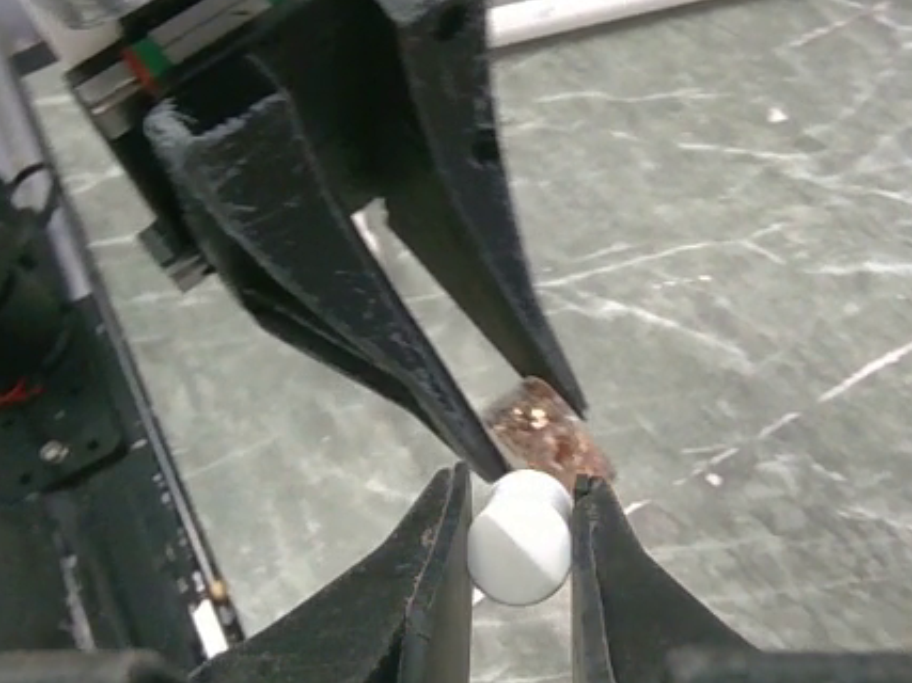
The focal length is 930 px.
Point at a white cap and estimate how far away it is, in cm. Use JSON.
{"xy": [520, 551], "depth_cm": 12.8}
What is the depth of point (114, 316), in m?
0.571
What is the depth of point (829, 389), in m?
0.524
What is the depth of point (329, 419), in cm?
53.4
